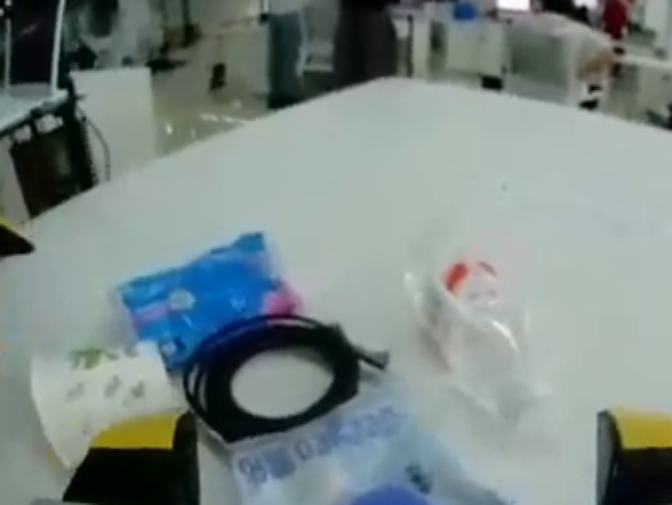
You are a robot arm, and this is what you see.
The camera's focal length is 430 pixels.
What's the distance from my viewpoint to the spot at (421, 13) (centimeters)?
approx. 310.9 centimeters
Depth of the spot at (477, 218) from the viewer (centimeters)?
approx. 43.0 centimeters
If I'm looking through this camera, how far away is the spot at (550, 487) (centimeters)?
approx. 18.3 centimeters
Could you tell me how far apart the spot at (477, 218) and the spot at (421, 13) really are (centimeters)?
approx. 336.0 centimeters
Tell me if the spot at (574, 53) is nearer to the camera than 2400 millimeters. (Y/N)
Y
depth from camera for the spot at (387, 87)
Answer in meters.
approx. 1.010 meters
